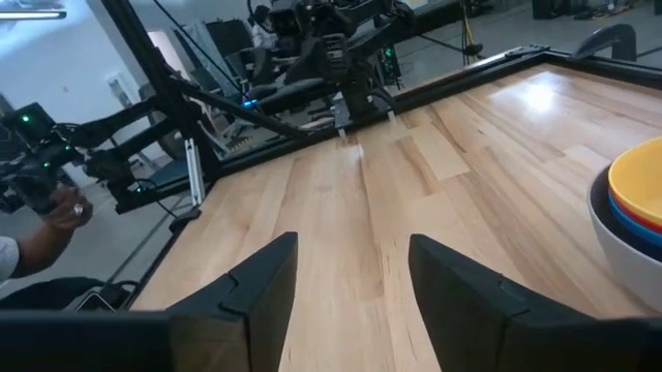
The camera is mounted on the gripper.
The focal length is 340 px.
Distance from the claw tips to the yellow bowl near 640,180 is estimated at 0.24 m.
